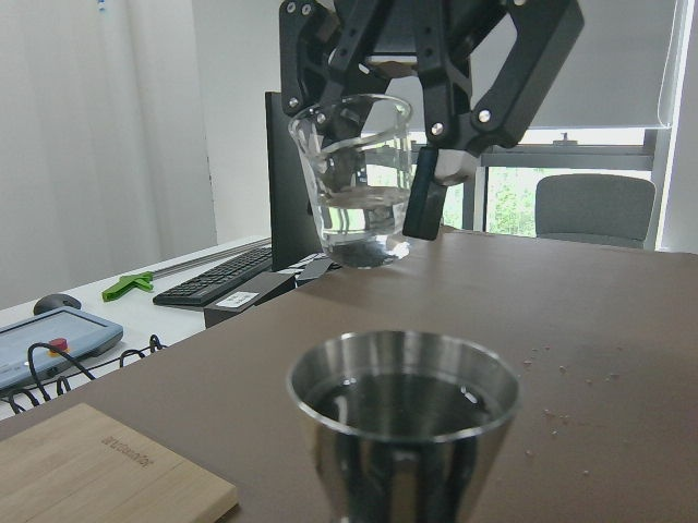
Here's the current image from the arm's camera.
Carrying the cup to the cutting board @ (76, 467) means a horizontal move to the left in the frame.
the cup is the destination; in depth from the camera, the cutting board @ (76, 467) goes closer
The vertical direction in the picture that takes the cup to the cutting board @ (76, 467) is down.
